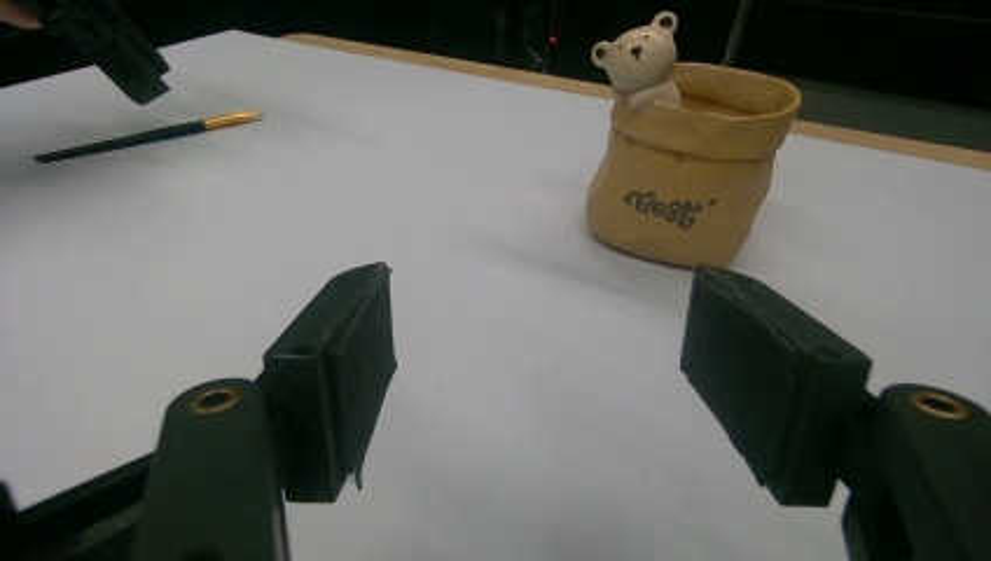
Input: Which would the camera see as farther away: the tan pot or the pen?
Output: Of the tan pot and the pen, the one with the larger depth is the pen.
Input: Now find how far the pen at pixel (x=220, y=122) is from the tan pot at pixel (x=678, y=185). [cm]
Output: Measured point to point, the tan pot at pixel (x=678, y=185) and the pen at pixel (x=220, y=122) are 34.8 cm apart.
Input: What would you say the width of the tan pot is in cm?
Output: The tan pot is roughly 7.2 cm across.
